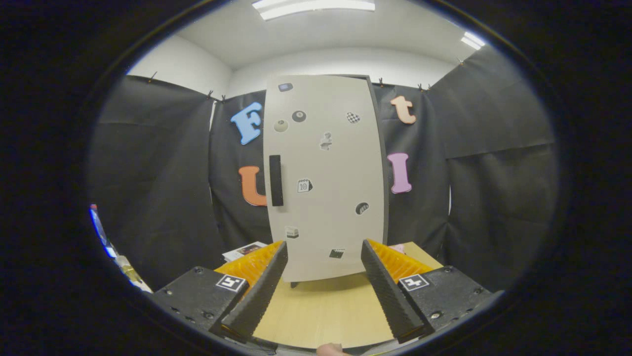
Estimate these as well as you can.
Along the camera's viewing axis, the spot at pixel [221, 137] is 1092 millimeters out.
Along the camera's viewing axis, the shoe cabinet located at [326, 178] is 402 millimeters out.
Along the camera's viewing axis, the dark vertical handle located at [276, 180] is 340 millimeters out.
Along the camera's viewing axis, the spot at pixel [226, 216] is 1112 millimeters out.
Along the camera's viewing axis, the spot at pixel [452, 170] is 876 millimeters out.
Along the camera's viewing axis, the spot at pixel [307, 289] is 540 millimeters out.
